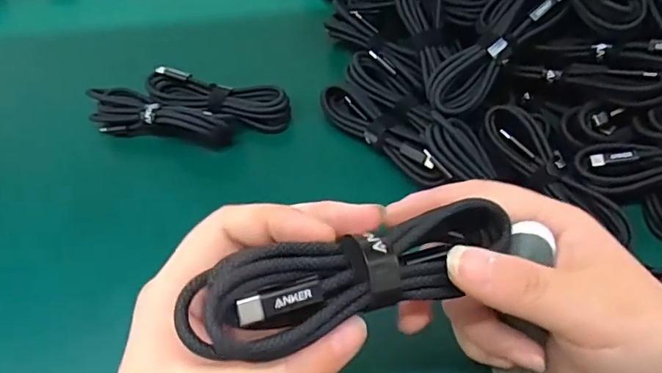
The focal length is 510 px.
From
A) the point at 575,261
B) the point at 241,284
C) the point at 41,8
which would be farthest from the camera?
the point at 41,8

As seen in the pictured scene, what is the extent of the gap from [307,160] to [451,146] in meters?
0.13

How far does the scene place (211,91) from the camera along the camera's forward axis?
1.266 ft

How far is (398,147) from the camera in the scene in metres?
0.34

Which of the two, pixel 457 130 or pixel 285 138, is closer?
pixel 457 130

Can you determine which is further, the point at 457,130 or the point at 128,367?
the point at 457,130

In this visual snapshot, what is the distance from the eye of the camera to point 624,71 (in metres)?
0.30

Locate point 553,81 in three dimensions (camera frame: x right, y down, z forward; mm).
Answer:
(146, -69, 333)

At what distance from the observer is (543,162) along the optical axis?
1.016 feet

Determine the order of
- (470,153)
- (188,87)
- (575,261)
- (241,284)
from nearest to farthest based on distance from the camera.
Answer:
(241,284) → (575,261) → (470,153) → (188,87)

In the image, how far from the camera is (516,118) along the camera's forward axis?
1.047 feet

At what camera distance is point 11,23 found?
52.9 centimetres

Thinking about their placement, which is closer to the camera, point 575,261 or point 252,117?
point 575,261

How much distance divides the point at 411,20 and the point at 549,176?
144mm

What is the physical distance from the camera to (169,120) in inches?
14.29

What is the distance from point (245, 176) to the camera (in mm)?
394

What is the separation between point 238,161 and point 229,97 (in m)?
0.05

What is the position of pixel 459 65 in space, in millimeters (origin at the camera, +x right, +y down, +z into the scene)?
(82, -77, 324)

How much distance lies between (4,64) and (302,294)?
670 millimetres

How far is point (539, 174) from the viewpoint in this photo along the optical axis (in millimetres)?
309

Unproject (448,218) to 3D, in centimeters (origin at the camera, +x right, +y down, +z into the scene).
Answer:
(4.2, 1.1, 18.2)

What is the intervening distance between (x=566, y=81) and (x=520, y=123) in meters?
0.04
